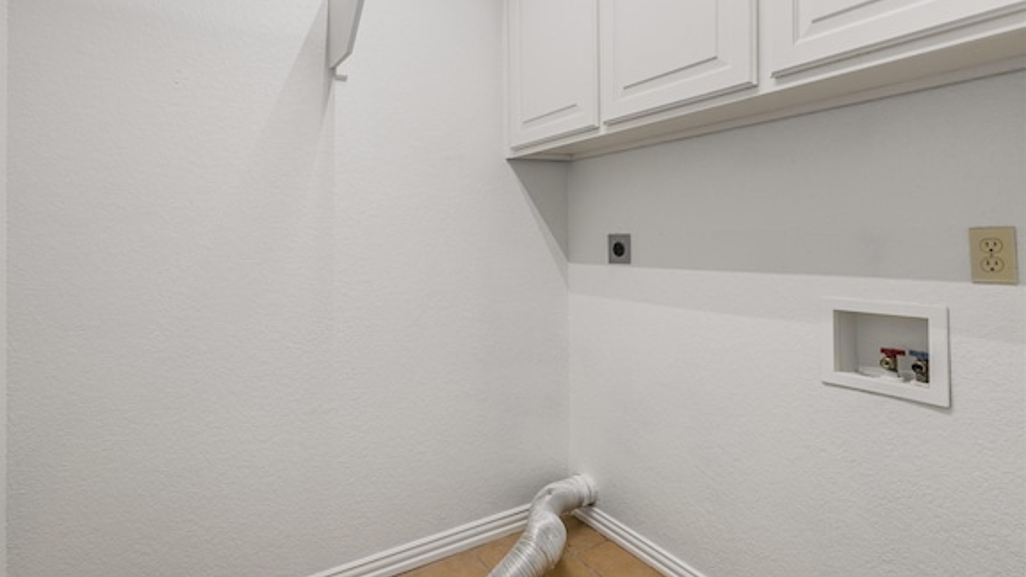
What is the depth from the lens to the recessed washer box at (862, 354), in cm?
109.8
